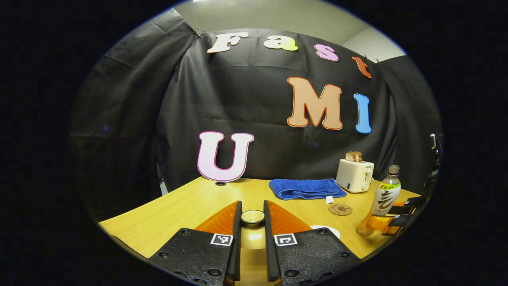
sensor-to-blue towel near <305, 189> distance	0.461 m
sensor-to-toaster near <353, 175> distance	0.410 m
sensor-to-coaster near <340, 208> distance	0.294 m
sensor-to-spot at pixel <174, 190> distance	0.379 m
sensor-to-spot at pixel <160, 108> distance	0.487 m
